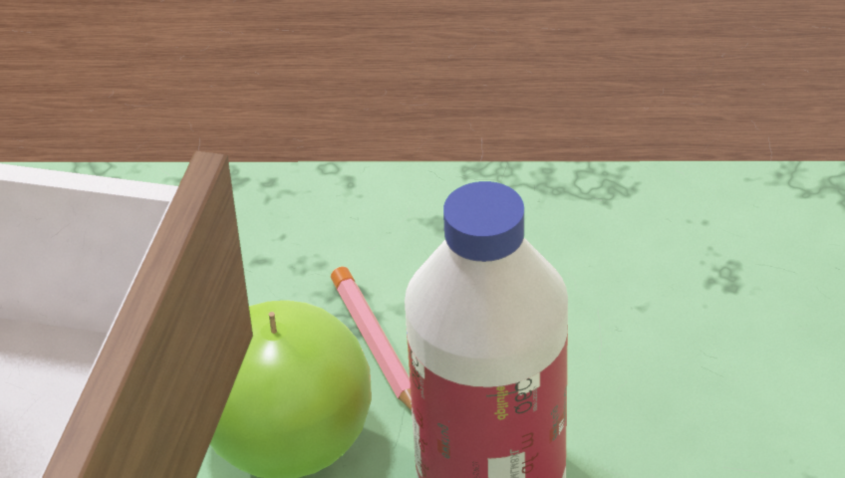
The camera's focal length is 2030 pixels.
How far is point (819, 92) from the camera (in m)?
2.475
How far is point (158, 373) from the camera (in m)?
0.658
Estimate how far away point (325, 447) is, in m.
0.828
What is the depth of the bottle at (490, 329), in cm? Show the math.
Actual size ~ 6.1 cm
Edge pixels: (407, 329), (567, 329)
Size in pixels = 567 - 407 = 160 px
Distance = focal length * actual size / size in pixels = 2030 * 6.1 / 160 = 77.4 cm
